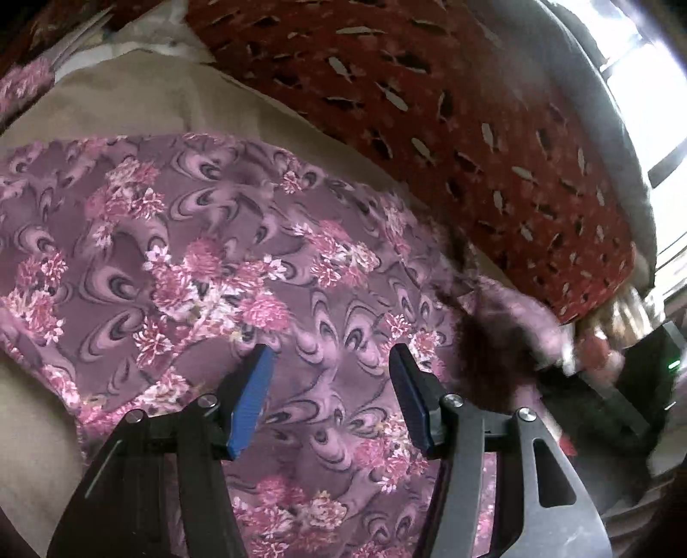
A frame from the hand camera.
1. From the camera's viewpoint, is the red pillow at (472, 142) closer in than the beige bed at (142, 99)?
no
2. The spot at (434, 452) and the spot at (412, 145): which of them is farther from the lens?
the spot at (412, 145)
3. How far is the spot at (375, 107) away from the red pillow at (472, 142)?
13.3 centimeters
